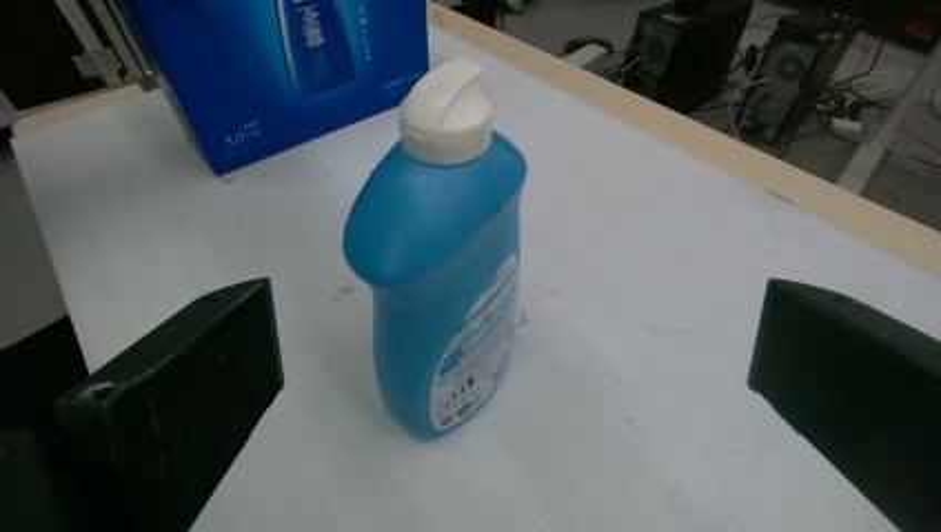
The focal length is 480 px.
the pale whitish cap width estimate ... 33 millimetres
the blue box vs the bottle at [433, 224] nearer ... the bottle
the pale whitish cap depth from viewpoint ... 166 millimetres
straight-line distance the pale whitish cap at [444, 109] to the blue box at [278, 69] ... 327 millimetres
